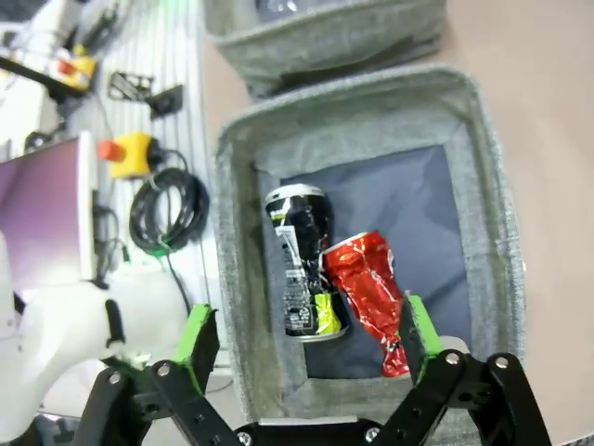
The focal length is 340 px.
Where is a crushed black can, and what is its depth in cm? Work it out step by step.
Location: (298, 208)
Endpoints: (294, 184), (319, 340)
Span in the image = sqrt((319 - 294)**2 + (340 - 184)**2) = 158 px
Actual span ~ 12.9 cm
Depth = focal length * actual span / span in the image = 340 * 12.9 / 158 = 27.8 cm
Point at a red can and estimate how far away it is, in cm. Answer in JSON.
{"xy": [357, 264], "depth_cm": 25.6}
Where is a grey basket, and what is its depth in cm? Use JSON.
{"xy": [351, 36], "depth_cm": 24.9}
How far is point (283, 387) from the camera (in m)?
0.307
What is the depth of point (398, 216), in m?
0.294
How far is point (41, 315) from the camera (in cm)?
29.5
